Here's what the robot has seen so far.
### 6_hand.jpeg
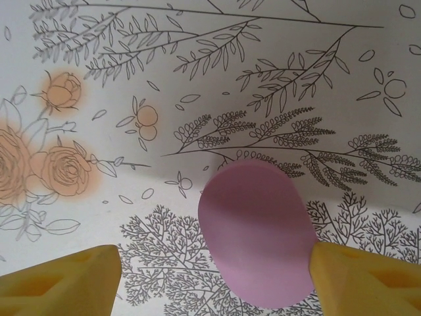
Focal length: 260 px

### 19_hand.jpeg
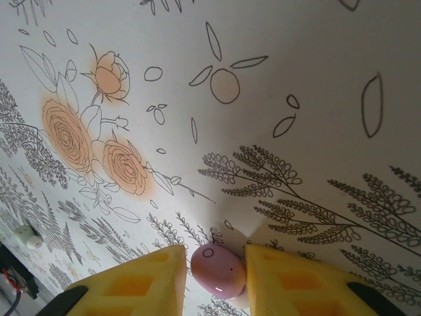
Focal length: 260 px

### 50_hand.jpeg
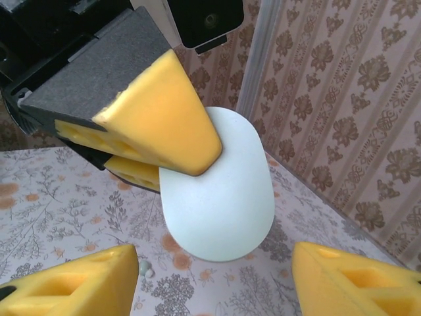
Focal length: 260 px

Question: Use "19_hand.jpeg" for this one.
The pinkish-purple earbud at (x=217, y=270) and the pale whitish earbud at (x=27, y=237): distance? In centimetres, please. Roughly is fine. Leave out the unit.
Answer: 23

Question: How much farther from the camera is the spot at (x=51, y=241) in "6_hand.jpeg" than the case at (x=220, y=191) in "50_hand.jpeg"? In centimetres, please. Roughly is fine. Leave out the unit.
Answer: 5

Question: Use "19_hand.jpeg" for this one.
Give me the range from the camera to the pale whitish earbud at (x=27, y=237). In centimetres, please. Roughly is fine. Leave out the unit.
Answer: 24

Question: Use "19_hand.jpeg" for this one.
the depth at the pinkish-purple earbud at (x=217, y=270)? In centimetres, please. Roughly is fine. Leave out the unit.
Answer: 9

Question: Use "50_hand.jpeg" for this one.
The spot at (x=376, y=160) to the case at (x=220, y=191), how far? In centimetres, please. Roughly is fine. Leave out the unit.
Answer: 57

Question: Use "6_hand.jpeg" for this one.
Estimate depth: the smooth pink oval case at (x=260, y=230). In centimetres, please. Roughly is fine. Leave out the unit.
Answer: 9

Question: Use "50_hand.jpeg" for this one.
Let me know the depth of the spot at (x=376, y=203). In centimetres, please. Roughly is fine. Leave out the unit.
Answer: 55

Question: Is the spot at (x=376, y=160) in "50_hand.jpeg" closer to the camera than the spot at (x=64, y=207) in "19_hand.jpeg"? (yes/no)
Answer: no

